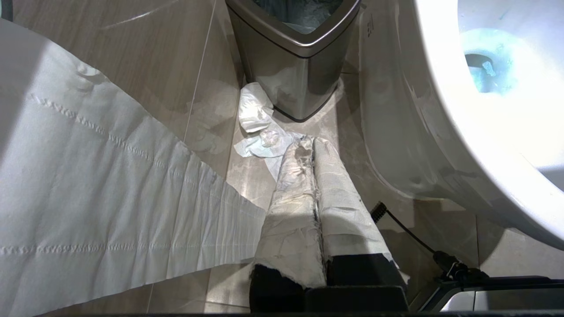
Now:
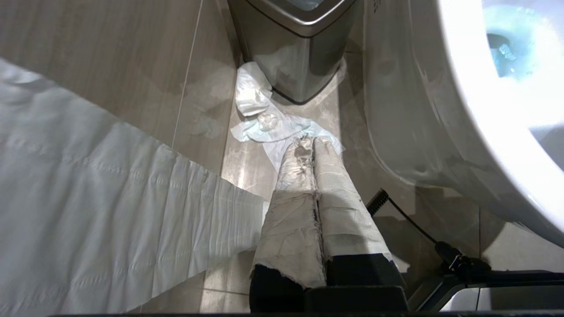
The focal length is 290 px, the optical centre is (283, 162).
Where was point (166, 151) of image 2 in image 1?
[183, 147]
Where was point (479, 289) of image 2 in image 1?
[475, 293]
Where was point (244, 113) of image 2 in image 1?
[247, 130]
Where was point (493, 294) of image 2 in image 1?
[489, 297]
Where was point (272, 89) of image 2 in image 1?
[273, 107]
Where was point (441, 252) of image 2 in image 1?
[439, 261]
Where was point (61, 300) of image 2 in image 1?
[101, 255]
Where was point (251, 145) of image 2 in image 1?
[254, 160]
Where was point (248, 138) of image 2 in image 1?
[251, 154]
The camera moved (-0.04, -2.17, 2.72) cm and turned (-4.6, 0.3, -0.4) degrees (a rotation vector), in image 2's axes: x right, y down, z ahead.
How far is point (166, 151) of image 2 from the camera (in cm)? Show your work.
Match in image 1: (183, 147)
Lens distortion: small
With the camera's turn undone = (183, 147) rotated by (4.6, -0.3, 0.4) degrees = (181, 123)
Disparity in y = 123 - 151 = -28 px
Pixels from centre = 123 - 162 = -39 px
Depth = (focal length * move down - pixels from centre * move ahead) / disparity = (290 * (-2.17) - (-39) * 2.72) / (-28) = (-629.3 - (-106.08)) / (-28) = -523.22 / (-28) = 18.7 cm
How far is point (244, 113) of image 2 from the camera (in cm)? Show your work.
Match in image 1: (247, 130)
Lens distortion: small
With the camera's turn undone = (247, 130) rotated by (4.6, -0.3, 0.4) degrees = (245, 106)
Disparity in y = 106 - 113 = -7 px, too small to triangulate
Depth: about 69.2 cm
